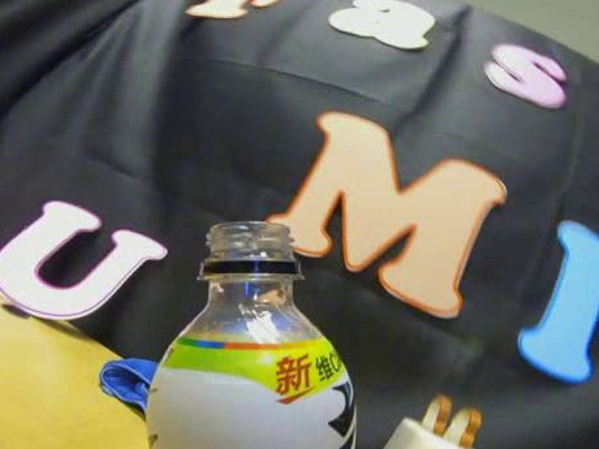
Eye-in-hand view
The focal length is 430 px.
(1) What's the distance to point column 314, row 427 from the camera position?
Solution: 0.096 meters
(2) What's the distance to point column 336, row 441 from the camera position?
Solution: 0.100 meters
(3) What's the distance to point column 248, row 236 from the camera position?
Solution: 0.116 meters
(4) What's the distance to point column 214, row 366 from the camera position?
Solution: 0.096 meters
